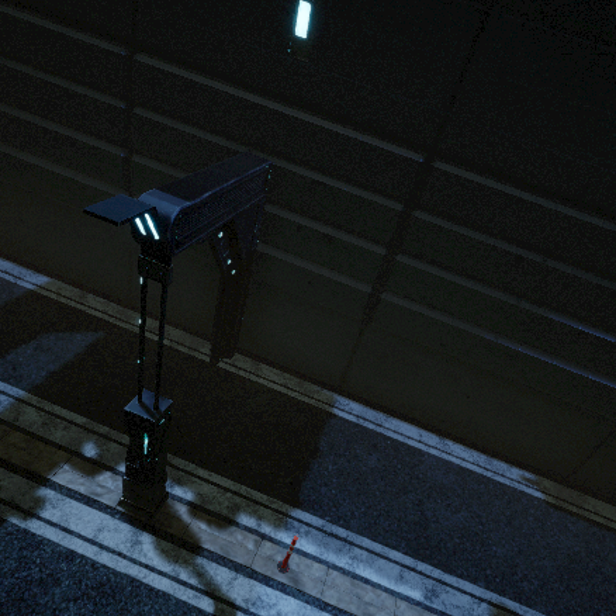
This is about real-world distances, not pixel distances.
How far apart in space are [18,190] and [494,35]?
1098cm

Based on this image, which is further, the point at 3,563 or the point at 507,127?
the point at 507,127

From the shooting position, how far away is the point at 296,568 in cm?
733

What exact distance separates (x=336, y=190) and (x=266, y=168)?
1420mm

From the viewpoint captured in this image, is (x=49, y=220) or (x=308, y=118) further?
(x=49, y=220)

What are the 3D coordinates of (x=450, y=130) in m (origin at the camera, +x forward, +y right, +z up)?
(8.03, 2.51, 3.08)

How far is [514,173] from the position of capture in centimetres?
801

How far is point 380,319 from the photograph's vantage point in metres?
9.89

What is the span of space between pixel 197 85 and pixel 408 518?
9.31m

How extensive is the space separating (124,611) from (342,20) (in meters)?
9.81

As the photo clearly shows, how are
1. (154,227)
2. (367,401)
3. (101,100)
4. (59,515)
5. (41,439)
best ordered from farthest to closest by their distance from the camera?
(367,401), (101,100), (41,439), (59,515), (154,227)

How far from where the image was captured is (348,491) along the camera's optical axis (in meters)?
8.90

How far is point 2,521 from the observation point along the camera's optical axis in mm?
6978

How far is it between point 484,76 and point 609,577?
9895 mm

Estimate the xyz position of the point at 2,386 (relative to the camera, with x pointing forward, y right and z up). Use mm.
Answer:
(9109, -6077, -1588)

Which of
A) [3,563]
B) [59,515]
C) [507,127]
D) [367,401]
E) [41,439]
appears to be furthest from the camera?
[367,401]

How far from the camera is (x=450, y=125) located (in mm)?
7999

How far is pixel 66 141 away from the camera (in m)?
10.3

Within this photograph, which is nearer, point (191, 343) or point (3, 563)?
point (3, 563)

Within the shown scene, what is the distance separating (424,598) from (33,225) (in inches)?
487

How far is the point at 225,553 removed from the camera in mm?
7290

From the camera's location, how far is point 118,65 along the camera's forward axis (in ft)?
30.0

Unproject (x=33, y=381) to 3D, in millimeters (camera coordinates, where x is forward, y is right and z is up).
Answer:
(9377, -5632, -1550)
